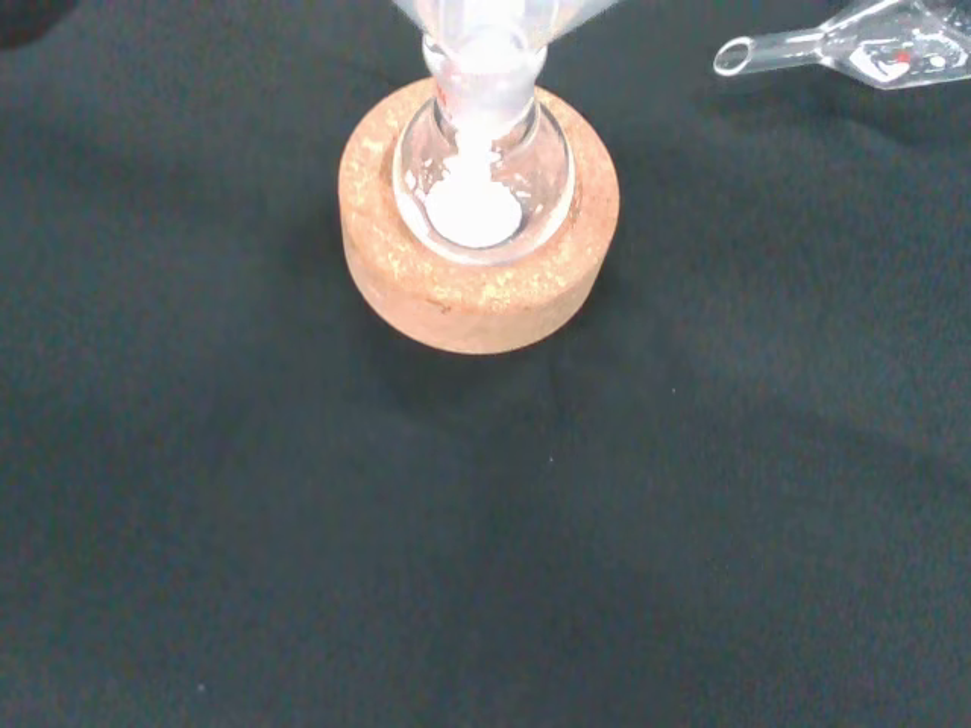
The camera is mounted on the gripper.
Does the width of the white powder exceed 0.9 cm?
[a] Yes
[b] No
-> [a] Yes
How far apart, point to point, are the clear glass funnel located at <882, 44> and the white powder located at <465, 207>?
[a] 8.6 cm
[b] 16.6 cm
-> [b] 16.6 cm
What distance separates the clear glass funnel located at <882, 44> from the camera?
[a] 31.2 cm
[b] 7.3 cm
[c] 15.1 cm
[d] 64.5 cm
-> [a] 31.2 cm
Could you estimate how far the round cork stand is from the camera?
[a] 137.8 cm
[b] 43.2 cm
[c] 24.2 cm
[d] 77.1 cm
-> [c] 24.2 cm
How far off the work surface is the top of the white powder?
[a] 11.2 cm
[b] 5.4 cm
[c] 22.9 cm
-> [b] 5.4 cm
